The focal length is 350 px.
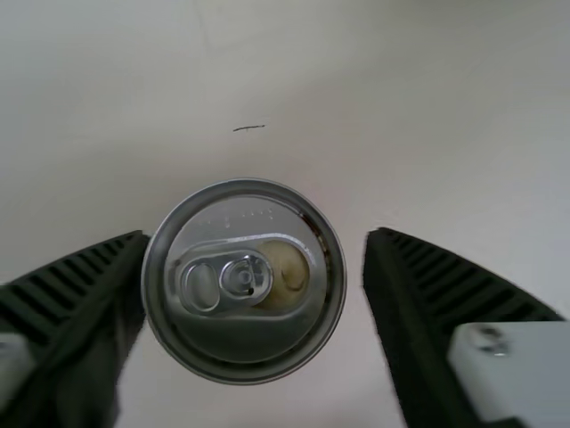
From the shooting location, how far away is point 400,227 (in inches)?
10.03

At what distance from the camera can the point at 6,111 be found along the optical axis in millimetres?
253

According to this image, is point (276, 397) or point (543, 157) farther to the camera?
point (543, 157)

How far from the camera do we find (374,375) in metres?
0.238

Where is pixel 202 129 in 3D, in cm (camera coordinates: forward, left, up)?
(25.9, 6.1, 5.9)

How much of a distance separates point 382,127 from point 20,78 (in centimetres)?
27.5

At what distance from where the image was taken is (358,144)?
263 mm

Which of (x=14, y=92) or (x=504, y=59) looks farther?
(x=504, y=59)

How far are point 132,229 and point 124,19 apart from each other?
0.166 m

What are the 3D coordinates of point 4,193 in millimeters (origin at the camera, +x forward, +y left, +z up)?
(244, 200, 11)

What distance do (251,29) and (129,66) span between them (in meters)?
0.098

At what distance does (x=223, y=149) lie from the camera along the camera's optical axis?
0.257 meters

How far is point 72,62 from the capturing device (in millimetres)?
261

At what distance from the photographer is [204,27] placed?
0.891ft

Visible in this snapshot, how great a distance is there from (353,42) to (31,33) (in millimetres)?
248

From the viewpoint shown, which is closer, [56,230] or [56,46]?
[56,230]

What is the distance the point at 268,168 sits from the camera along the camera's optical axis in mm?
257
